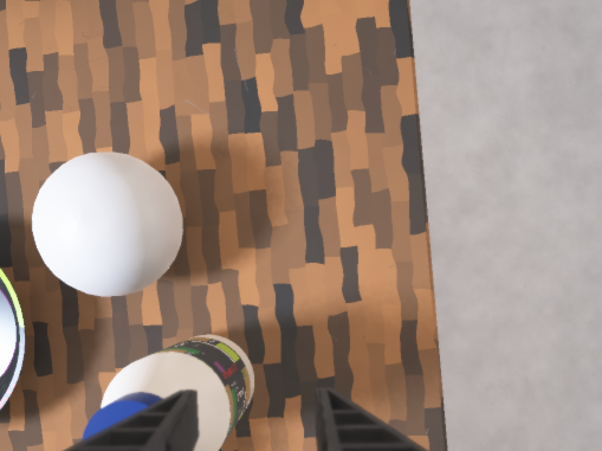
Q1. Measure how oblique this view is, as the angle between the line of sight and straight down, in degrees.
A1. 6°

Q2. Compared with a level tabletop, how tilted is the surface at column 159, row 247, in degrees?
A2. 66°

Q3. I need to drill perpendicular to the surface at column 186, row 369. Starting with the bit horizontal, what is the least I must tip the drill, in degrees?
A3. 25°

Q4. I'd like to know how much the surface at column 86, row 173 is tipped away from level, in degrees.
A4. 36°

